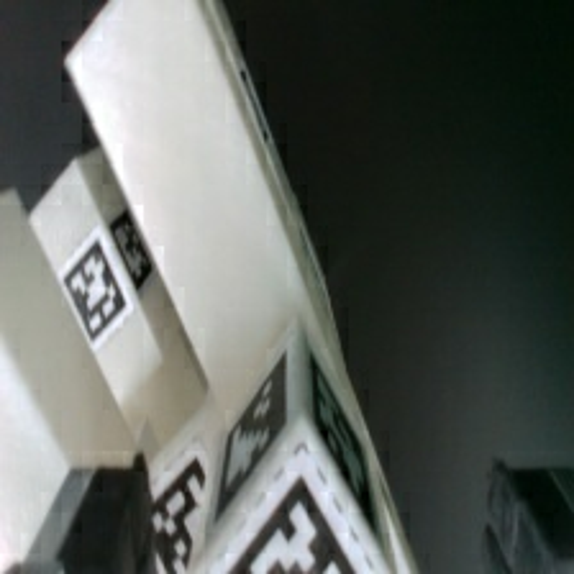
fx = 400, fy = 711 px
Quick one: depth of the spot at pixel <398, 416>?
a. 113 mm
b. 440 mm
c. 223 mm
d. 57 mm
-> c. 223 mm
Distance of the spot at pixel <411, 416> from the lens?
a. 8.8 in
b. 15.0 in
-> a. 8.8 in
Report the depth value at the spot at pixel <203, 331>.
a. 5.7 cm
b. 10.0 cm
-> b. 10.0 cm
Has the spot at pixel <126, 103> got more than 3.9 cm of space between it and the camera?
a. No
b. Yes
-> b. Yes
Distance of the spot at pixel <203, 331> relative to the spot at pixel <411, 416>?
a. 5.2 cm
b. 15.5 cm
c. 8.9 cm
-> b. 15.5 cm
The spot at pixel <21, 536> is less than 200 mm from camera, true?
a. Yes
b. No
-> a. Yes
